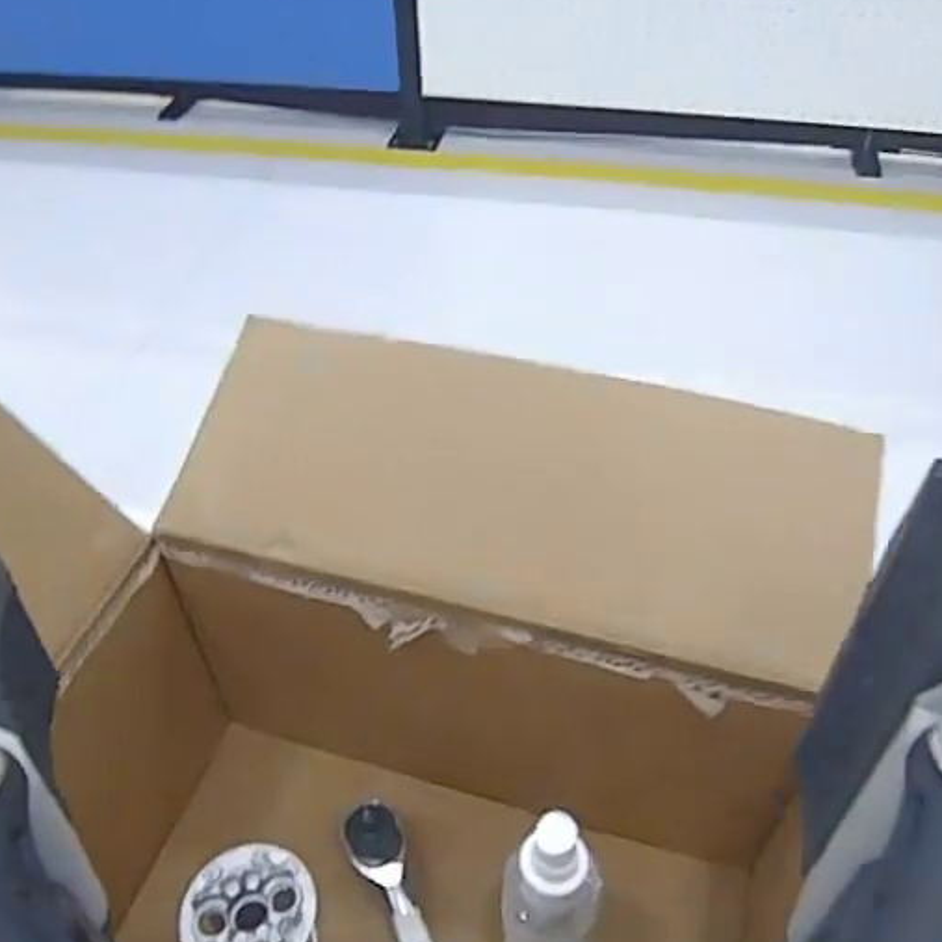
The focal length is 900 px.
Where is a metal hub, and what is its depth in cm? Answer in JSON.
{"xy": [242, 918], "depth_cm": 38.1}
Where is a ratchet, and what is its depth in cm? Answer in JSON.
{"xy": [409, 918], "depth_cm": 40.7}
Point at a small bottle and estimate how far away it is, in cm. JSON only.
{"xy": [552, 902], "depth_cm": 34.0}
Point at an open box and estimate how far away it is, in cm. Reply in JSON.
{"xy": [521, 736], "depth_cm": 41.1}
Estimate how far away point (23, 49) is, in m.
2.297
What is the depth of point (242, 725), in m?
0.497
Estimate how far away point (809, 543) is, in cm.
36.3
